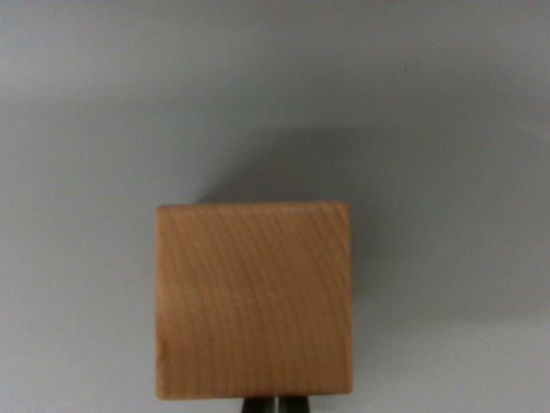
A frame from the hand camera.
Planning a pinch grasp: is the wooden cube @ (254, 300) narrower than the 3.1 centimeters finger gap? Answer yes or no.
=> No.
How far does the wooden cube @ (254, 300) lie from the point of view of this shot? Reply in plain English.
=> The estimated depth of the wooden cube @ (254, 300) from the camera is 11.8 centimeters.
